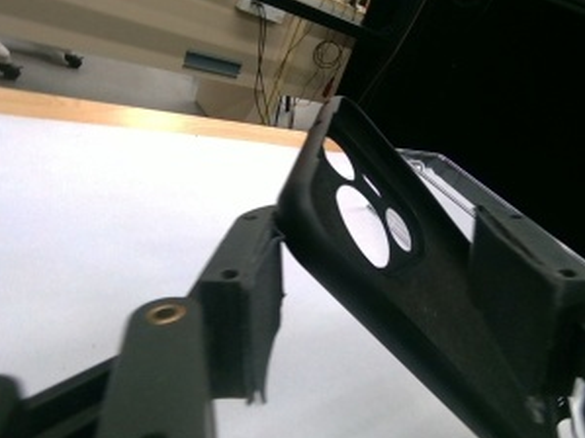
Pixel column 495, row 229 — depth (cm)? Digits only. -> 8.8
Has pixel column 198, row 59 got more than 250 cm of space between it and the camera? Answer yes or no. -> No
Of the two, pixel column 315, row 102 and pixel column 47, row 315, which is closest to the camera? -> pixel column 47, row 315
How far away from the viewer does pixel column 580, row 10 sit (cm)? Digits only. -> 105.7
